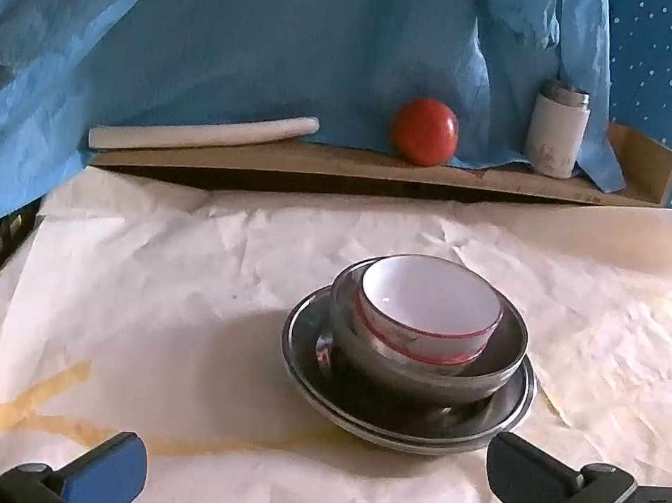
- Let me know whether the red tomato seen at <426, 128> exceeds 100 millimeters in width. Yes or no?
= no
- What's the camera's distance to the paper seen at <139, 312> (mm)? Leave out the unit.
= 368
- What's the range from the camera to the red tomato seen at <426, 128> (mm)? Leave out the unit.
= 499
- Please compute the straight-line distance between the paper seen at <139, 312> and the red tomato seen at <426, 128>. In mm, please. Leave out the unit.
= 327
